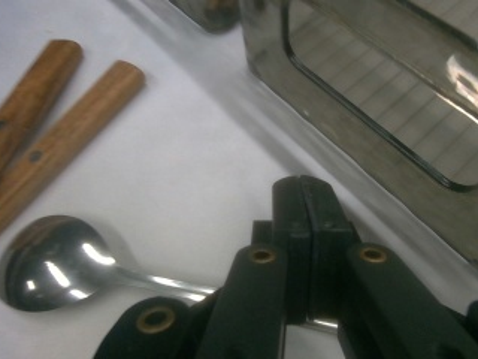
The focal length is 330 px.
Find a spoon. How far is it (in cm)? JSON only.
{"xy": [60, 265], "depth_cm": 12.5}
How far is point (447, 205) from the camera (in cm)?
10.9
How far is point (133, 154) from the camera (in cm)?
14.9
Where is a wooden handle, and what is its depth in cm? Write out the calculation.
Pixel: (51, 153)
Opposite edges: (42, 138), (67, 163)
Size in the image = √((67 - 42)² + (163 - 138)²) = 35 px
True size ≈ 1.5 cm
Distance from the camera = focal length × true size / size in the image = 330 × 1.5 / 35 = 14.1 cm
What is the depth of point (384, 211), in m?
0.134
